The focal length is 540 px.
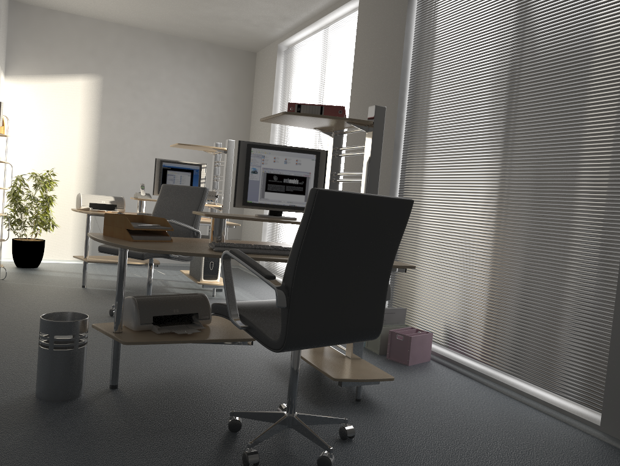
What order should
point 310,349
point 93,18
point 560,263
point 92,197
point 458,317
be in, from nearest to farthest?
1. point 560,263
2. point 310,349
3. point 458,317
4. point 92,197
5. point 93,18

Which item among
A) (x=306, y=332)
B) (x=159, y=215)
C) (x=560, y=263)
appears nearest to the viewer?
(x=306, y=332)

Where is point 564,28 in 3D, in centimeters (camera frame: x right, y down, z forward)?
(141, -113, 301)

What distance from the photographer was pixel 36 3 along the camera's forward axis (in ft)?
20.4

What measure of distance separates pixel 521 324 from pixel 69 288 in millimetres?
3997

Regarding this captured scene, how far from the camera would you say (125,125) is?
6.84 m

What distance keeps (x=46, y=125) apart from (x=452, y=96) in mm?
4924

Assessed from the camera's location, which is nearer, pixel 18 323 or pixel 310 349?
pixel 310 349

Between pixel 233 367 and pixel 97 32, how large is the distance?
518cm

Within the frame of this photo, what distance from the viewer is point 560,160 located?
299cm

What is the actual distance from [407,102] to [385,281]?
2.53 metres

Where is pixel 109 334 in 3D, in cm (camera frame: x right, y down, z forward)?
(-97, 49, 262)

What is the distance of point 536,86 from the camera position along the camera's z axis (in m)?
3.16

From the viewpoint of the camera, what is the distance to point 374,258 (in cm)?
208

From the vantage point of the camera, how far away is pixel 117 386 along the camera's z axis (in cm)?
268

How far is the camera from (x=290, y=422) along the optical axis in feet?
7.29

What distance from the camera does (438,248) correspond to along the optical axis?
3874 millimetres

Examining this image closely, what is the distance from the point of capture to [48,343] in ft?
8.48

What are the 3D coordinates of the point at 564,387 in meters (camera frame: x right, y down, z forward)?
(1.35, 0.82, 2.88)

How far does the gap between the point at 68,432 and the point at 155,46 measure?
5.79m

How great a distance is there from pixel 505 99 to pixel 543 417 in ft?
6.15

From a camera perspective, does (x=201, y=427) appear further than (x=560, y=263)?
No

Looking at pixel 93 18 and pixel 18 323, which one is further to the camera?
pixel 93 18
